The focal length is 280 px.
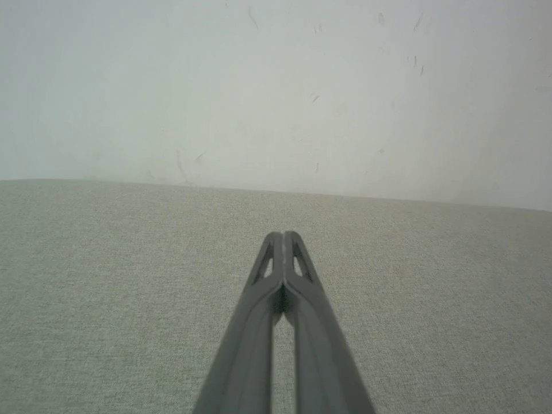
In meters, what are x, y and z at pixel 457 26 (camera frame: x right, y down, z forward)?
(0.301, -0.301, 0.438)

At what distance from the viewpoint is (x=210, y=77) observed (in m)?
0.469

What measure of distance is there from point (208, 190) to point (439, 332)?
332 mm

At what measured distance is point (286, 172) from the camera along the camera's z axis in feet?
1.881

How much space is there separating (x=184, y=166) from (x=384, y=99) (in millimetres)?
396

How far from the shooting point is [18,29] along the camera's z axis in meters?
0.418

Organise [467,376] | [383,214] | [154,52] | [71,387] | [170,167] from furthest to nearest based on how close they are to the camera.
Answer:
[170,167] > [154,52] > [383,214] > [467,376] > [71,387]

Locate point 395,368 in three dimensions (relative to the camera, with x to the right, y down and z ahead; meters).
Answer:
(0.085, 0.115, 0.197)

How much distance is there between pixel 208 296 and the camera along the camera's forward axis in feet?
0.771

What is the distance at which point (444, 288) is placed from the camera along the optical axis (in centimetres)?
26.8

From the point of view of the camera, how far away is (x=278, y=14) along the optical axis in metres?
0.422

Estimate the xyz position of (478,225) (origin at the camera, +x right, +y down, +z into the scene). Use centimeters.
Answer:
(29.5, 2.7, 39.6)

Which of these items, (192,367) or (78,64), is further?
(78,64)

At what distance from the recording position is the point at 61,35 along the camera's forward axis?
0.426 metres

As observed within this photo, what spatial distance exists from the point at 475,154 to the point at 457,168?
0.044 m

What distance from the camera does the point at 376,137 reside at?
541 mm

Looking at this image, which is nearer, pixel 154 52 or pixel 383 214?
pixel 383 214

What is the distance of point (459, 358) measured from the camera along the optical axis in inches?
8.15

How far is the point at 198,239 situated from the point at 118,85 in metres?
0.339

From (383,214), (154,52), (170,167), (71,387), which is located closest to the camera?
(71,387)

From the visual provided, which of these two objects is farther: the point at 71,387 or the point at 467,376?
the point at 467,376

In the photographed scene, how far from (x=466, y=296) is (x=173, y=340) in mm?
260

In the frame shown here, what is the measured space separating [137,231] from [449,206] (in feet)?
1.475
